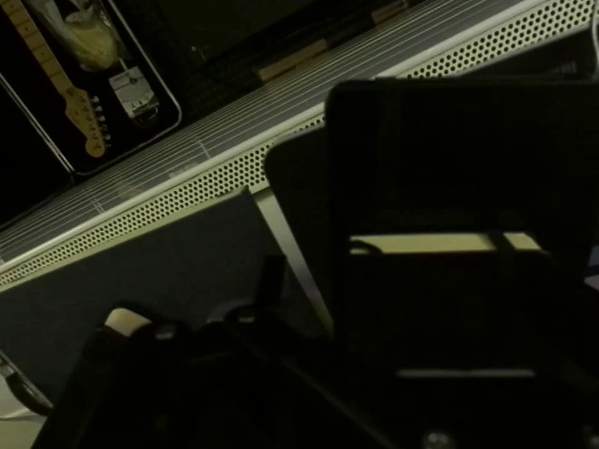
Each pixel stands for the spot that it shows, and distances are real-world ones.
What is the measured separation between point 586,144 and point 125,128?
121.8cm

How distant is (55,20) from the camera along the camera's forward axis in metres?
1.100

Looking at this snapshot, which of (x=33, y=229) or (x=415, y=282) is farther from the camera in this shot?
(x=33, y=229)

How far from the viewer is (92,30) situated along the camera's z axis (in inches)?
43.45

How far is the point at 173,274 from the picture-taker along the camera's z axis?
195 mm

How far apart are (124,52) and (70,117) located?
0.229 metres

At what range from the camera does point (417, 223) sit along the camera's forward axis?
155 millimetres

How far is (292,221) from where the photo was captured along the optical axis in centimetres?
17.8

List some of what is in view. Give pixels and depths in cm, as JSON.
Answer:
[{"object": "notebook", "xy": [167, 274], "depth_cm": 19.6}]

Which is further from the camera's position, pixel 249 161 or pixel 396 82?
pixel 249 161

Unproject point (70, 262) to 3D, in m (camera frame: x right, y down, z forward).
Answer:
(-0.096, 0.016, 0.199)

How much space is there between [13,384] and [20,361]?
0.015m

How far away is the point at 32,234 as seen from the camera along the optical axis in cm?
106.4

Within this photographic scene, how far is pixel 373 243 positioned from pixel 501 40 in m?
0.244

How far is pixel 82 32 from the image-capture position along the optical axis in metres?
1.109

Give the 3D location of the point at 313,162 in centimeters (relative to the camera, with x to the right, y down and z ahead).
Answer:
(0.5, -2.3, 16.6)

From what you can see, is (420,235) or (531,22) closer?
(420,235)

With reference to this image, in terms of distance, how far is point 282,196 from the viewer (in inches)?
6.86
